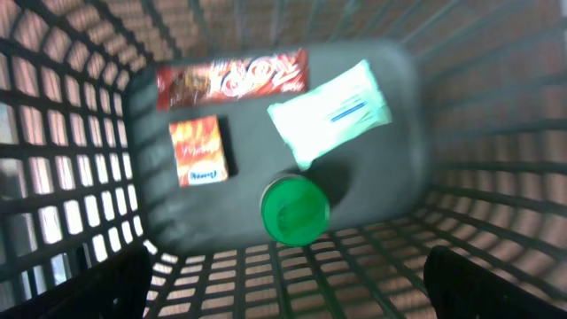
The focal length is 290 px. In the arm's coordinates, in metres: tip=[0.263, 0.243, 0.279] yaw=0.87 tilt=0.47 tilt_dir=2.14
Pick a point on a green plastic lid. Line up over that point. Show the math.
Green plastic lid: at (294, 206)
Spot straight below the gripper: (252, 185)
Gap right in the image ≈ 0.037 m
Gap up in the image ≈ -0.013 m
Image right, in the arm's axes = (cos(yaw), sin(yaw)) = (cos(0.87), sin(0.87)) = (0.645, 0.764)
Image up, in the arm's axes = (-sin(yaw), cos(yaw)) = (-0.764, 0.645)
Move = gap right × image right + gap up × image up = 0.037 × (0.645, 0.764) + (-0.013) × (-0.764, 0.645) = (0.034, 0.020) m
Target = tip + move = (0.263, 0.243) + (0.034, 0.020) = (0.297, 0.263) m
Distance to move = √(0.034² + 0.020²) = 0.039 m
Lined up to begin with (within 0.02 m)? 0.039 ≥ 0.02, so no
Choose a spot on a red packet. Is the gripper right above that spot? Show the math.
Red packet: at (225, 80)
Spot straight below the gripper: (252, 185)
Gap right in the image ≈ -0.032 m
Gap up in the image ≈ 0.122 m
Image right, in the arm's axes = (cos(yaw), sin(yaw)) = (cos(0.87), sin(0.87)) = (0.645, 0.764)
Image up, in the arm's axes = (-sin(yaw), cos(yaw)) = (-0.764, 0.645)
Move = gap right × image right + gap up × image up = -0.032 × (0.645, 0.764) + 0.122 × (-0.764, 0.645) = (-0.114, 0.054) m
Target = tip + move = (0.263, 0.243) + (-0.114, 0.054) = (0.149, 0.297) m
Distance to move = √((-0.114)² + 0.054²) = 0.126 m
Lined up (within 0.02 m)? 0.126 ≥ 0.02, so no
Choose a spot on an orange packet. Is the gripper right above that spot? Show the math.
Orange packet: at (196, 133)
Spot straight below the gripper: (252, 185)
Gap right in the image ≈ -0.063 m
Gap up in the image ≈ 0.059 m
Image right, in the arm's axes = (cos(yaw), sin(yaw)) = (cos(0.87), sin(0.87)) = (0.645, 0.764)
Image up, in the arm's axes = (-sin(yaw), cos(yaw)) = (-0.764, 0.645)
Move = gap right × image right + gap up × image up = -0.063 × (0.645, 0.764) + 0.059 × (-0.764, 0.645) = (-0.086, -0.010) m
Target = tip + move = (0.263, 0.243) + (-0.086, -0.010) = (0.177, 0.233) m
Distance to move = √((-0.086)² + (-0.010)²) = 0.087 m
Lined up (within 0.02 m)? 0.087 ≥ 0.02, so no
